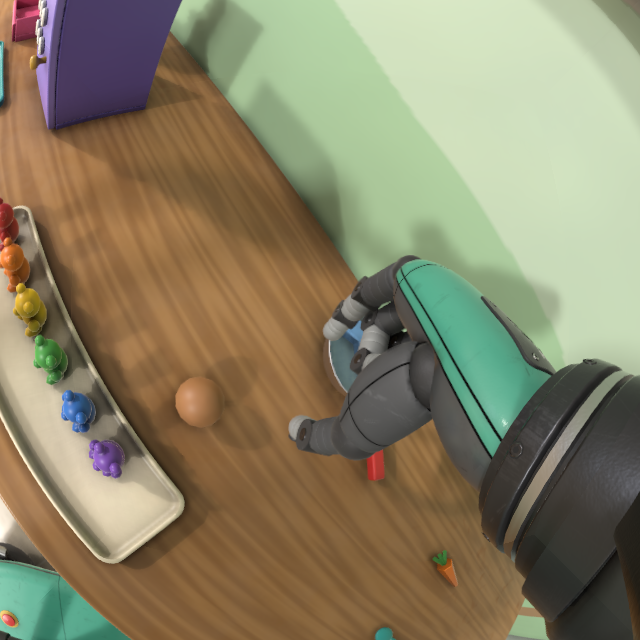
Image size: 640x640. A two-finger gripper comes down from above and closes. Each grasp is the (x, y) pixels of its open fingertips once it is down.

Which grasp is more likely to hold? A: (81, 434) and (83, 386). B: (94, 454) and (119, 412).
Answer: A

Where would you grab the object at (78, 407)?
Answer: [[71, 438], [91, 382]]

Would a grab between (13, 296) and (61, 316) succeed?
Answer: Yes

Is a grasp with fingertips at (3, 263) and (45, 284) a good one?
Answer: No

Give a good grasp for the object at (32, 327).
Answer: [[11, 310], [55, 322]]

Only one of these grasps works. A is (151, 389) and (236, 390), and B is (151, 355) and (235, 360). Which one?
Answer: A

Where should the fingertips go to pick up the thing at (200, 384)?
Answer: [[180, 369], [211, 438]]

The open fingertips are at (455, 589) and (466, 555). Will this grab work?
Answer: No

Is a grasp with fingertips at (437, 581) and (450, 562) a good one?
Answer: Yes

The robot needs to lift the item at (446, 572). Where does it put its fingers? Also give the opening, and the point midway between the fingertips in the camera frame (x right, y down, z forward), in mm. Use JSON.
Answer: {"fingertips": [[431, 586], [454, 557]], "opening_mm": 61, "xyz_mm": [168, 343, 313]}

